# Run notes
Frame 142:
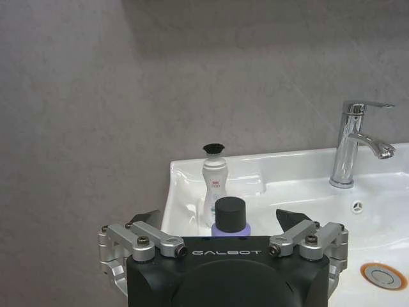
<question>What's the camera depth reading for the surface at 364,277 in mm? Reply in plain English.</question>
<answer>Looks like 481 mm.</answer>
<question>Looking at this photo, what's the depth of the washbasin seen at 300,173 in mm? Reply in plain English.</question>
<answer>It's 609 mm away.</answer>
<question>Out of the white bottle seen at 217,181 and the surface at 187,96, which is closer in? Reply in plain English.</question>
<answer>It's the white bottle seen at 217,181.</answer>
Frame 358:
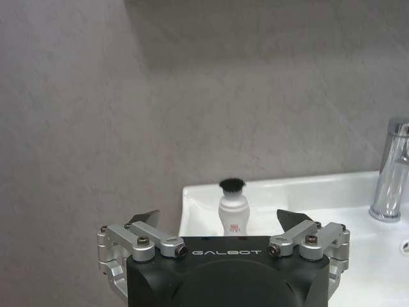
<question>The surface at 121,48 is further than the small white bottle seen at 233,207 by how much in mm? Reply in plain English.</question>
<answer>The surface at 121,48 sits 138 mm further back.</answer>
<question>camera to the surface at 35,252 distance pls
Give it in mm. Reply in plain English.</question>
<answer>Around 599 mm.</answer>
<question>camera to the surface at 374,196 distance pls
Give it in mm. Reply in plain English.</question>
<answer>518 mm, roughly.</answer>
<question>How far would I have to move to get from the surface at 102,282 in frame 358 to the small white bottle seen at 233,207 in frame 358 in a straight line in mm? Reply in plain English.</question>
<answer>That's roughly 482 mm.</answer>
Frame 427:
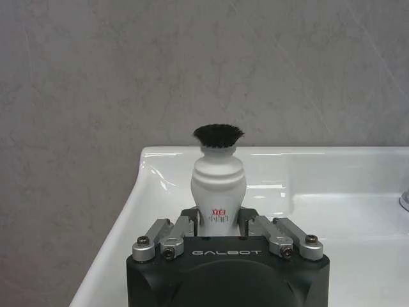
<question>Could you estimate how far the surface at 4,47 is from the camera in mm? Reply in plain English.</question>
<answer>I'd estimate 333 mm.</answer>
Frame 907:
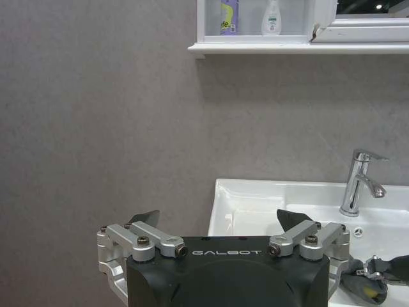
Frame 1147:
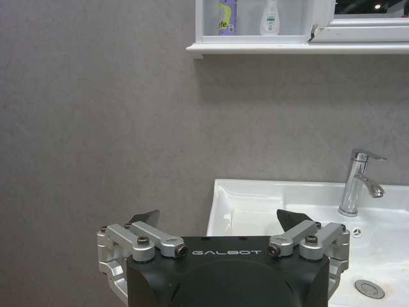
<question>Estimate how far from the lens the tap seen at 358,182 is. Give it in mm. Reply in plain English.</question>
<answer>Somewhere near 688 mm.</answer>
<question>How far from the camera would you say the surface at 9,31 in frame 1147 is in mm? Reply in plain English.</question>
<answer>Approximately 765 mm.</answer>
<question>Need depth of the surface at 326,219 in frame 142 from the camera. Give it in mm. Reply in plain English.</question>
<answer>About 532 mm.</answer>
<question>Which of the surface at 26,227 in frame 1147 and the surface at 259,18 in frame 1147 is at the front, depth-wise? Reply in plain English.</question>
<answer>It's the surface at 259,18 in frame 1147.</answer>
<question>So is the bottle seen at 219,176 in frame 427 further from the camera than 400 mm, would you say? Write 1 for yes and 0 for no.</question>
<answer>0</answer>
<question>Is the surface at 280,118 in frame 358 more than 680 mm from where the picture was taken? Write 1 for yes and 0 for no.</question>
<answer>0</answer>
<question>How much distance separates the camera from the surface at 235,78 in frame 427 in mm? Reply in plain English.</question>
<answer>Looks like 346 mm.</answer>
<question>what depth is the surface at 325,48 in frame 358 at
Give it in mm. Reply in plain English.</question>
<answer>The depth is 470 mm.</answer>
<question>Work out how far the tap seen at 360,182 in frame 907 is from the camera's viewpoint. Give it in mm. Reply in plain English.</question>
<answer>Around 687 mm.</answer>
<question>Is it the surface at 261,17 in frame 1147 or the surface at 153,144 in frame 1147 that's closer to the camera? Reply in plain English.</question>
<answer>The surface at 261,17 in frame 1147 is nearer.</answer>
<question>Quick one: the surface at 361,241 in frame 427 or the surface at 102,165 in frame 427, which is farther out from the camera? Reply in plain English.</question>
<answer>The surface at 102,165 in frame 427 is more distant.</answer>
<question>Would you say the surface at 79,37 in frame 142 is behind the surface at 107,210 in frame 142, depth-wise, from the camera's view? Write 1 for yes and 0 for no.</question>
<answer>0</answer>
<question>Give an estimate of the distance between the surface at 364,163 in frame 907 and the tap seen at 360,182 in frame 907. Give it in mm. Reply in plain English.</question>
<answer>Around 58 mm, point to point.</answer>
